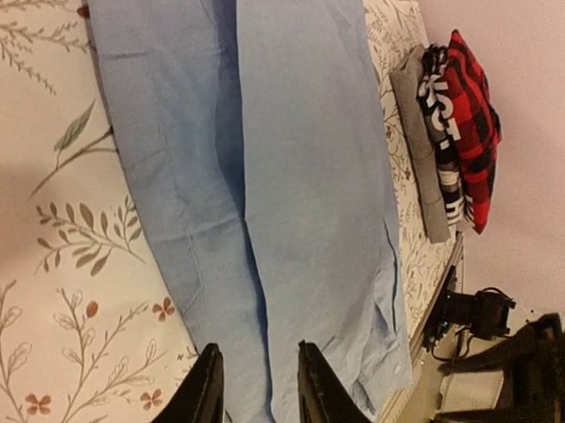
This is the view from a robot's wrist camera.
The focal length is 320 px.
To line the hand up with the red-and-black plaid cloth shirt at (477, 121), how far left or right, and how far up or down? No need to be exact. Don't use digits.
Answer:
Right by twenty-eight centimetres, then up by two centimetres
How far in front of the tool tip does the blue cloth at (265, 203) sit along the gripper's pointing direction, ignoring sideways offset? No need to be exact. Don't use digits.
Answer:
Ten centimetres
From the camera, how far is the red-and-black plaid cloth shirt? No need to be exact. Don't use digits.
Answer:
Thirty-four centimetres
